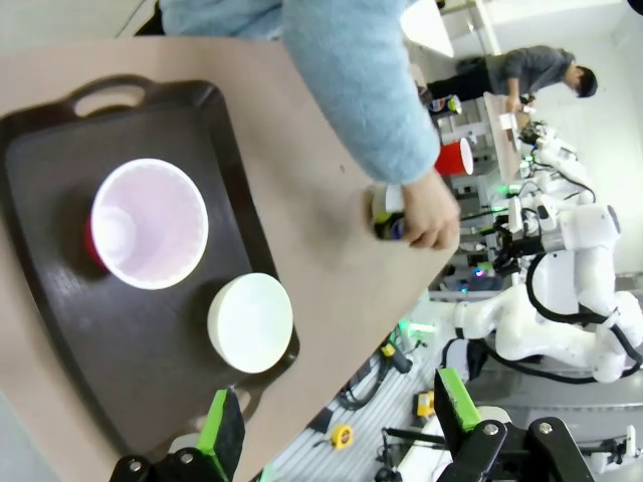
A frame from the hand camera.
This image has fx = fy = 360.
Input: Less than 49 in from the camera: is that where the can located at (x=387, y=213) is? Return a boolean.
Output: true
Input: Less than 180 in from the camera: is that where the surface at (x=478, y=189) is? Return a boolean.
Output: true
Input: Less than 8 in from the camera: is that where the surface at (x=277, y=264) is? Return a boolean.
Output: false
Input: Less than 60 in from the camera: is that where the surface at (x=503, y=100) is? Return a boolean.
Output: false
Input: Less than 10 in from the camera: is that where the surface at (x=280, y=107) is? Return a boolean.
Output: false
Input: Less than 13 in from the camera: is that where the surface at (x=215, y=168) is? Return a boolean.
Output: false
